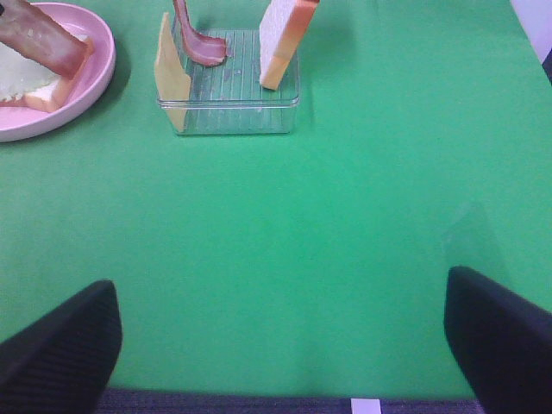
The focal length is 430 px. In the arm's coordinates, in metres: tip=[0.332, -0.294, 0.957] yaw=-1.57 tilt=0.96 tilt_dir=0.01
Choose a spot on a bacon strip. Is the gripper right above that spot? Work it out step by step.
Bacon strip: pixel (29, 30)
Going straight down, the gripper lands at: (273, 412)
Gap right in the image ≈ -0.231 m
Gap up in the image ≈ 0.323 m
Image right, in the arm's axes = (cos(yaw), sin(yaw)) = (cos(-1.57), sin(-1.57)) = (0.001, -1.000)
Image up, in the arm's axes = (-sin(yaw), cos(yaw)) = (1.000, 0.001)
Move = gap right * image right + gap up * image up = -0.231 * (0.001, -1.000) + 0.323 * (1.000, 0.001) = (0.323, 0.231) m
New position = tip + move = (0.332, -0.294) + (0.323, 0.231) = (0.655, -0.063) m
Length of the move = sqrt(0.323^2 + 0.231^2) = 0.397 m
Lined up (within 0.02 m)? 0.397 >= 0.02, so no
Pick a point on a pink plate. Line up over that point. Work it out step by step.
Pink plate: pixel (20, 122)
Going straight down, the gripper lands at: (273, 412)
Gap right in the image ≈ -0.253 m
Gap up in the image ≈ 0.265 m
Image right, in the arm's axes = (cos(yaw), sin(yaw)) = (cos(-1.57), sin(-1.57)) = (0.001, -1.000)
Image up, in the arm's axes = (-sin(yaw), cos(yaw)) = (1.000, 0.001)
Move = gap right * image right + gap up * image up = -0.253 * (0.001, -1.000) + 0.265 * (1.000, 0.001) = (0.265, 0.253) m
New position = tip + move = (0.332, -0.294) + (0.265, 0.253) = (0.597, -0.041) m
Length of the move = sqrt(0.265^2 + 0.253^2) = 0.366 m
Lined up to begin with (within 0.02 m)? 0.366 >= 0.02, so no
